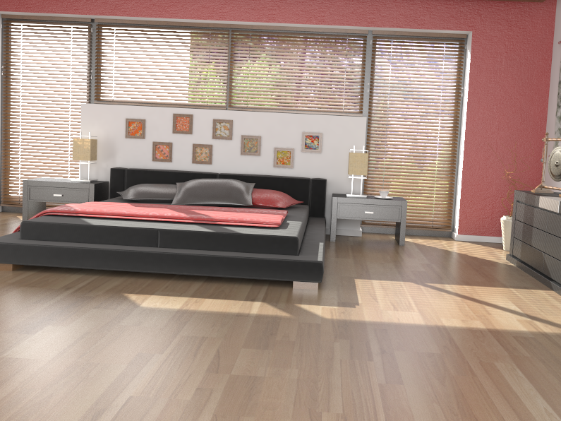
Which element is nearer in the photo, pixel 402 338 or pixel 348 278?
pixel 402 338

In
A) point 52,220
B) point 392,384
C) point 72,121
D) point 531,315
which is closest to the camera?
point 392,384

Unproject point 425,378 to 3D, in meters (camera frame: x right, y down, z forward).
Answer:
(0.58, 0.68, 2.52)

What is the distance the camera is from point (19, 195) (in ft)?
22.7

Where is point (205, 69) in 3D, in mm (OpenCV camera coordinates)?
(-790, -1490, 6608)

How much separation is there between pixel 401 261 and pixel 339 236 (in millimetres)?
1248

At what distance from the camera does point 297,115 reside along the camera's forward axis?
6.25 meters

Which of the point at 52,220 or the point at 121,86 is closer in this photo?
the point at 52,220

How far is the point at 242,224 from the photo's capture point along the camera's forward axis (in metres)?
4.38

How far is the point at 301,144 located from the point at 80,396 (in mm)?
4357

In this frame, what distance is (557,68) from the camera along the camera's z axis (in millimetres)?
5923

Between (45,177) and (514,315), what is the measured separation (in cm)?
516

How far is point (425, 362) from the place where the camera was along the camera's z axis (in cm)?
271

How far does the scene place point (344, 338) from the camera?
9.81ft

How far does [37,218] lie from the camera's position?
4.33 m

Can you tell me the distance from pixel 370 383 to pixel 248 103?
4.53 meters

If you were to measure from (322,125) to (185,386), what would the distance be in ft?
13.9

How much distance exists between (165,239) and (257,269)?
66 centimetres

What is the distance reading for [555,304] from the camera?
151 inches

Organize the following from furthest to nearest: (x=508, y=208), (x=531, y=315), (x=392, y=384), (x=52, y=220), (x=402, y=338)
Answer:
(x=508, y=208)
(x=52, y=220)
(x=531, y=315)
(x=402, y=338)
(x=392, y=384)

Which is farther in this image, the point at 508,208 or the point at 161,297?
the point at 508,208

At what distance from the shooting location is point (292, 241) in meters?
4.06

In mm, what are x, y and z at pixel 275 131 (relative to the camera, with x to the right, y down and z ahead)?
(-49, -792, 6282)
